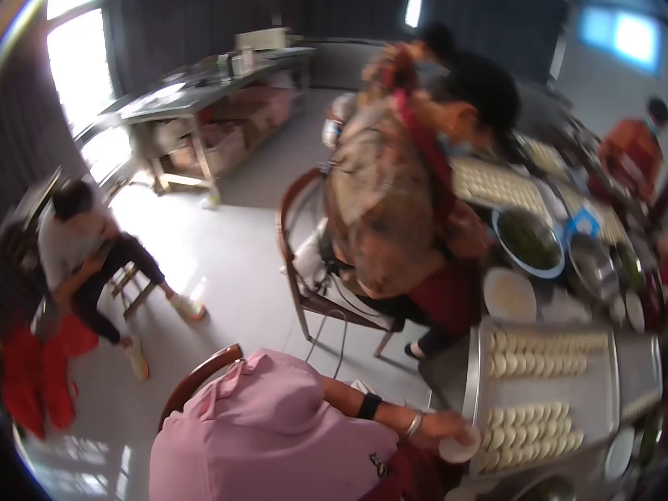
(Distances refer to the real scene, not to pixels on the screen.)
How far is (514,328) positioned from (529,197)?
0.679 metres

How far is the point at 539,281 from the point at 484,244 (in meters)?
0.249

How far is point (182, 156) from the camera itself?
5.140 ft

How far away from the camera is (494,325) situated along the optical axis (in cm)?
52.8

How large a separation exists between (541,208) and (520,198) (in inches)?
4.69

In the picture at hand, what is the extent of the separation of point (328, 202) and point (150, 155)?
209.0 centimetres

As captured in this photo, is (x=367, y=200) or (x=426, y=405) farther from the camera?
(x=426, y=405)

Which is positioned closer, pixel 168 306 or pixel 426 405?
pixel 426 405

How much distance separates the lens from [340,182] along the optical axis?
515 mm

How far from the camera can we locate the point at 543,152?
46.10 inches

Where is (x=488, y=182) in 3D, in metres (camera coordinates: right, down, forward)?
(0.651, -0.284, 0.912)

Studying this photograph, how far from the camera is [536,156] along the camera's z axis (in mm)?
1091

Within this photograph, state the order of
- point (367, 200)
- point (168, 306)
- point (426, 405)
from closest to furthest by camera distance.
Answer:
point (367, 200), point (426, 405), point (168, 306)

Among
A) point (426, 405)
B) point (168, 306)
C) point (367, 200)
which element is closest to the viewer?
point (367, 200)

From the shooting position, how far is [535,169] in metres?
0.998

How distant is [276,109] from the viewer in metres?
2.154

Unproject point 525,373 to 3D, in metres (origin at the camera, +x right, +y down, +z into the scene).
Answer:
(0.467, 0.313, 0.448)

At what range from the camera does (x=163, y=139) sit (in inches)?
60.15

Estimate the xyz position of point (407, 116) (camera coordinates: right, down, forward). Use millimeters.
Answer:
(135, -248, 417)

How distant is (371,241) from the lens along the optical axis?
0.481 m

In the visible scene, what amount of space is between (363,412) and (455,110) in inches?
20.46

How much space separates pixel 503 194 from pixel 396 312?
2.214 feet
